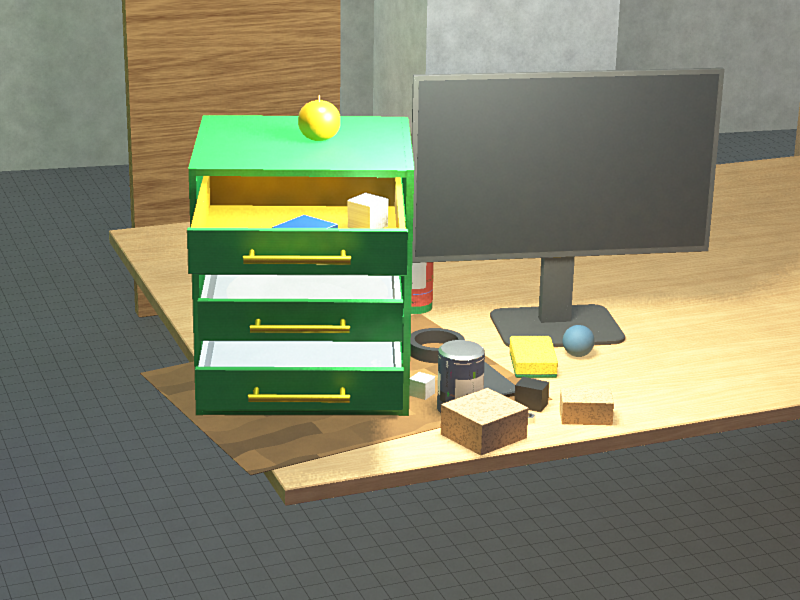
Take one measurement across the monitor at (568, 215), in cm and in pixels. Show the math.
True size ~ 47.4 cm
Edge pixels: (567, 71), (569, 327)
Size in pixels = sqrt((569 - 567)**2 + (327 - 71)**2) = 256 px
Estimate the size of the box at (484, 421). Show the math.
True size ~ 13.4 cm
Edge pixels: (444, 435), (525, 407)
Size in pixels = sqrt((525 - 444)**2 + (435 - 407)**2) = 86 px
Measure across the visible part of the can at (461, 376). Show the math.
True size ~ 7.1 cm
Edge pixels: (438, 376), (483, 377)
Size in pixels = sqrt((483 - 438)**2 + (377 - 376)**2) = 45 px
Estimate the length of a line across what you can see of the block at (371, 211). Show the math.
True size ~ 5.9 cm
Edge pixels: (348, 211), (387, 211)
Size in pixels = 387 - 348 = 39 px
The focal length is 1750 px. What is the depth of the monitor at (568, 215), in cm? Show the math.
Distance from the camera = focal length * true size / size in pixels = 1750 * 47.4 / 256 = 324.0 cm
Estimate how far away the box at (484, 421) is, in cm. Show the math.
Distance from the camera = focal length * true size / size in pixels = 1750 * 13.4 / 86 = 272.7 cm
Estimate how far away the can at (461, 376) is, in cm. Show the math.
Distance from the camera = focal length * true size / size in pixels = 1750 * 7.1 / 45 = 276.1 cm
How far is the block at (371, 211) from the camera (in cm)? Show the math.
Distance from the camera = focal length * true size / size in pixels = 1750 * 5.9 / 39 = 264.7 cm
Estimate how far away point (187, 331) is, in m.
3.11
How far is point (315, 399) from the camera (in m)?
2.56
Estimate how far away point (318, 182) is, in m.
2.71
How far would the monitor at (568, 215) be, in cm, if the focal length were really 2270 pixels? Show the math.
Distance from the camera = focal length * true size / size in pixels = 2270 * 47.4 / 256 = 420.3 cm
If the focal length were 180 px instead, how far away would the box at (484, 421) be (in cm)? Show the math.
Distance from the camera = focal length * true size / size in pixels = 180 * 13.4 / 86 = 28.0 cm
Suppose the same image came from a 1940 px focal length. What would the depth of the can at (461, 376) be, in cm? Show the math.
Distance from the camera = focal length * true size / size in pixels = 1940 * 7.1 / 45 = 306.1 cm
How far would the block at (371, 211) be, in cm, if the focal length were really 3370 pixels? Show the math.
Distance from the camera = focal length * true size / size in pixels = 3370 * 5.9 / 39 = 509.8 cm
